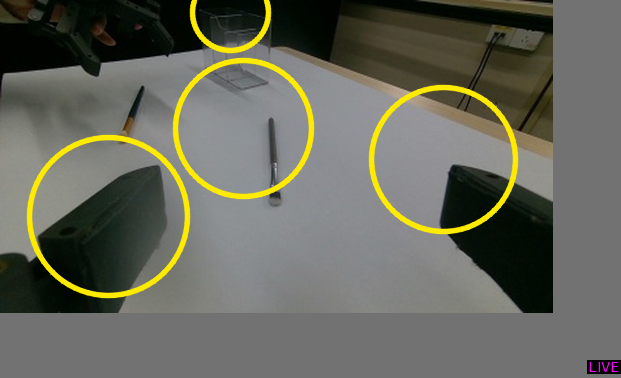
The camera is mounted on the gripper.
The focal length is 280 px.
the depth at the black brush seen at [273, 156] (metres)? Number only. 0.296
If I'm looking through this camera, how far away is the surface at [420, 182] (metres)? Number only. 0.281
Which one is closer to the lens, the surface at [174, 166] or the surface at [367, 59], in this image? surface at [174, 166]
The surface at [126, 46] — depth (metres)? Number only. 0.761
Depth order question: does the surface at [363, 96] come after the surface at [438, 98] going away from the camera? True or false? false
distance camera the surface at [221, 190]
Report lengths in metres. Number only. 0.262
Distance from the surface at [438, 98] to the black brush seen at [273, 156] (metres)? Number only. 1.407
